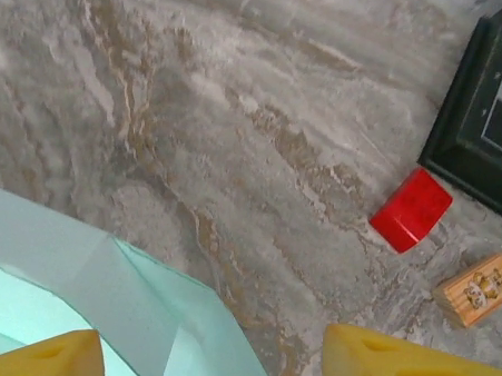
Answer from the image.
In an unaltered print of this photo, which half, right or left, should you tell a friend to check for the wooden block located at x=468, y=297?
right

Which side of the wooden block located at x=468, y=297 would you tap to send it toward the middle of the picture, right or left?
right

